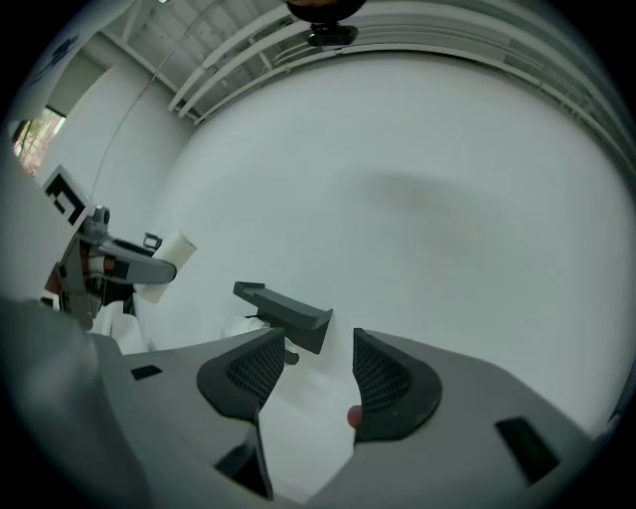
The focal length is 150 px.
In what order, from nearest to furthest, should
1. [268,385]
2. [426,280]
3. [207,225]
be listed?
[268,385]
[426,280]
[207,225]

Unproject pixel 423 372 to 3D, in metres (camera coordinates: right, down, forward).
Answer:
(0.044, 0.049, 0.045)

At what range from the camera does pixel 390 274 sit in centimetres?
23.9

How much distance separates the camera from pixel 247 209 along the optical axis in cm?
40.2

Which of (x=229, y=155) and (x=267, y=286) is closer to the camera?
(x=267, y=286)

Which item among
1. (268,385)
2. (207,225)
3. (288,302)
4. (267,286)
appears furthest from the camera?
(207,225)

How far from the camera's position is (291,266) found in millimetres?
310

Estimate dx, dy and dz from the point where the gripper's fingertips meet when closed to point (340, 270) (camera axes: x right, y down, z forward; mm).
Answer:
(47, -21, 166)

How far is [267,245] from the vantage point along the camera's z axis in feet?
1.136

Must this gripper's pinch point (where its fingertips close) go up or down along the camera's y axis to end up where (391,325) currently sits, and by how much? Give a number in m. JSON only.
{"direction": "down", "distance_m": 0.067}

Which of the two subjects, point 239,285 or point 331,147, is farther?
point 331,147

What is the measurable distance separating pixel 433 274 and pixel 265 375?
10.47 inches

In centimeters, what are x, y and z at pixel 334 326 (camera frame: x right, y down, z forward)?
(2.9, 13.2, 25.5)

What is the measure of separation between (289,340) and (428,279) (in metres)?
0.281

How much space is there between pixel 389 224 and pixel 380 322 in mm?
174

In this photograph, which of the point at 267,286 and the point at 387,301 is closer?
the point at 387,301

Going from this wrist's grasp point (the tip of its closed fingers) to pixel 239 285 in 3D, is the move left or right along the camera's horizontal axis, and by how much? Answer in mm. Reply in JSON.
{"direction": "left", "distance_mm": 131}

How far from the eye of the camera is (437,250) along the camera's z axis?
21.7 cm

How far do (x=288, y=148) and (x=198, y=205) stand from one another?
0.485 m

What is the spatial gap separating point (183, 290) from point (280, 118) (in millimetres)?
802

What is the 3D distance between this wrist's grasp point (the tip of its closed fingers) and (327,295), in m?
0.169

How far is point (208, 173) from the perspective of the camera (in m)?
0.598

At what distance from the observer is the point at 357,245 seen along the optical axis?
0.270 meters

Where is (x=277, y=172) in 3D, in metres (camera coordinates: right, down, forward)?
(-0.116, -0.231, 0.389)

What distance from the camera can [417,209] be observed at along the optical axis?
24.1 cm

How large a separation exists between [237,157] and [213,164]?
0.221 metres

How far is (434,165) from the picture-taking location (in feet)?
0.789
